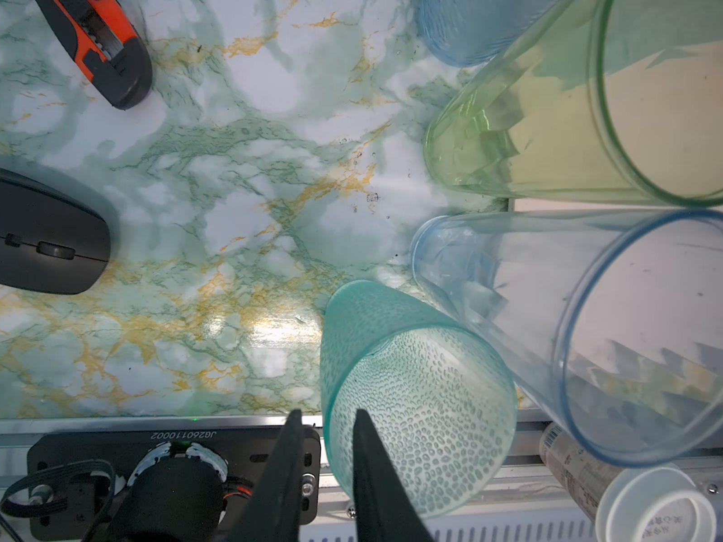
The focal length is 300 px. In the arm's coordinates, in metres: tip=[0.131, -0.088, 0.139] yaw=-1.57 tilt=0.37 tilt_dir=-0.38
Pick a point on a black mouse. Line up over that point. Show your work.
Black mouse: pixel (11, 232)
Going straight down, the gripper lands at: (297, 302)
Offset right in the image: about -0.162 m
Offset up in the image: about 0.052 m
Image right, in the arm's axes = (cos(yaw), sin(yaw)) = (cos(-1.57), sin(-1.57)) = (0.001, -1.000)
Image up, in the arm's axes = (-sin(yaw), cos(yaw)) = (1.000, 0.001)
Move = offset right * image right + offset up * image up = -0.162 * (0.001, -1.000) + 0.052 * (1.000, 0.001) = (0.052, 0.162) m
Target = tip + move = (0.131, -0.088) + (0.052, 0.162) = (0.183, 0.074) m
Distance to move = sqrt(0.052^2 + 0.162^2) = 0.170 m
Lined up to begin with (within 0.02 m)? 0.170 >= 0.02, so no
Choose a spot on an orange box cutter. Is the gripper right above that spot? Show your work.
Orange box cutter: pixel (95, 32)
Going straight down, the gripper lands at: (297, 302)
Offset right in the image: about -0.118 m
Offset up in the image: about 0.161 m
Image right, in the arm's axes = (cos(yaw), sin(yaw)) = (cos(-1.57), sin(-1.57)) = (0.001, -1.000)
Image up, in the arm's axes = (-sin(yaw), cos(yaw)) = (1.000, 0.001)
Move = offset right * image right + offset up * image up = -0.118 * (0.001, -1.000) + 0.161 * (1.000, 0.001) = (0.161, 0.118) m
Target = tip + move = (0.131, -0.088) + (0.161, 0.118) = (0.292, 0.030) m
Distance to move = sqrt(0.161^2 + 0.118^2) = 0.200 m
Lined up (within 0.02 m)? 0.200 >= 0.02, so no
